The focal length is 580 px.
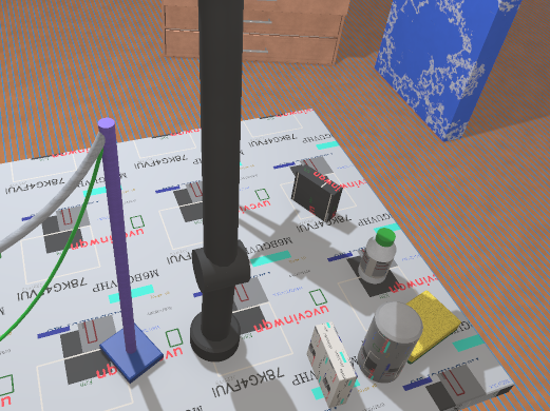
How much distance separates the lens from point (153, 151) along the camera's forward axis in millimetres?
1176

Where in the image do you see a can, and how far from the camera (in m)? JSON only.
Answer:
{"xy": [390, 341], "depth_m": 0.806}

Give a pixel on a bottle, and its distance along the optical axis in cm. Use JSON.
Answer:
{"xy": [378, 256], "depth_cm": 96.1}

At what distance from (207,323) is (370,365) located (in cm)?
24.4

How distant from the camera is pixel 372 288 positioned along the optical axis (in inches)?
39.56

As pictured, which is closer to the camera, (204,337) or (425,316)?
(204,337)

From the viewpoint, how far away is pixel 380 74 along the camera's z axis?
2.796 m

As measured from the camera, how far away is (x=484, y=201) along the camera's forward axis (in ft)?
7.443

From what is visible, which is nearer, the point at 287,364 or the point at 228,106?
the point at 228,106

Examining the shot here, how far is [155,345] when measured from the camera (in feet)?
2.888

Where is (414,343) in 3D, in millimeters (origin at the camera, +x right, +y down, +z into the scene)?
(187, 185, 811)

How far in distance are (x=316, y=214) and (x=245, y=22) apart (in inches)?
68.62

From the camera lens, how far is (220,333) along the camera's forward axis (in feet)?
2.769

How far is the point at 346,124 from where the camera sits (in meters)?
2.505

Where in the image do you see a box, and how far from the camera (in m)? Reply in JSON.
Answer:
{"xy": [330, 365], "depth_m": 0.811}

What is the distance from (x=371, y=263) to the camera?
980 mm

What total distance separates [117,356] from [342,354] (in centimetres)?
32.3

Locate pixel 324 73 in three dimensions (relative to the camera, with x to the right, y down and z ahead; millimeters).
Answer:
(237, -637, 2764)

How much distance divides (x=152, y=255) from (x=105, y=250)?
8.3 centimetres

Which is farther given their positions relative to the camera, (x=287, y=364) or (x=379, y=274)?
(x=379, y=274)
